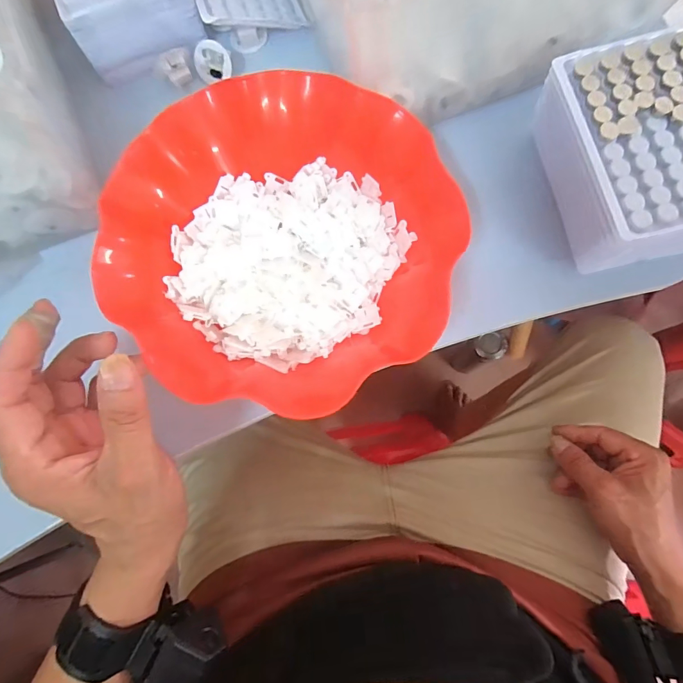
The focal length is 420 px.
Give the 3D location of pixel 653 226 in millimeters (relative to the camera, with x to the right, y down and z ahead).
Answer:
(185, -68, 248)

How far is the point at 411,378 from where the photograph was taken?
981 mm

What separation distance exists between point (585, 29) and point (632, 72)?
81mm

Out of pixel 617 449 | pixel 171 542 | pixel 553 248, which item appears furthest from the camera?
pixel 617 449

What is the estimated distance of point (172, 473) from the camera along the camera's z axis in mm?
234

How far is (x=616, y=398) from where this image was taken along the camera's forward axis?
0.448 meters

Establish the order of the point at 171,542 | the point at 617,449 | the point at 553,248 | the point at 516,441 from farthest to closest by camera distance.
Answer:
the point at 516,441, the point at 617,449, the point at 553,248, the point at 171,542

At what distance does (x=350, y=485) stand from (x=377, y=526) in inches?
1.88

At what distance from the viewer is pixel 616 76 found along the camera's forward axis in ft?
0.854

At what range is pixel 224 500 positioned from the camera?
1.418 ft

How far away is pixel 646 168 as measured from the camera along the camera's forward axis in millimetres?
253

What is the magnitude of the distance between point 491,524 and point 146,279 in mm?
373

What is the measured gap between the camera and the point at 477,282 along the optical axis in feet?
1.055

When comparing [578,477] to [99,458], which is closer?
[99,458]

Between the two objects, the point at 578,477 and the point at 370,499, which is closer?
the point at 578,477

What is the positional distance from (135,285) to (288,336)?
0.113 m

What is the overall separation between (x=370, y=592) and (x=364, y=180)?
0.321m

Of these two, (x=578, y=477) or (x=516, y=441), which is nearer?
(x=578, y=477)

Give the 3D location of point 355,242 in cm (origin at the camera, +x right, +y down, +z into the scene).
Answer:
(1.0, -7.3, 31.2)

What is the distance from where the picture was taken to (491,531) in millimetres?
398

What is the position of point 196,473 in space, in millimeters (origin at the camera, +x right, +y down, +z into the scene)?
(-158, 143, 454)

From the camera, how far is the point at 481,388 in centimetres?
97.6

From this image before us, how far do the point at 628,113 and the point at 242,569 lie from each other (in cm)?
46.0
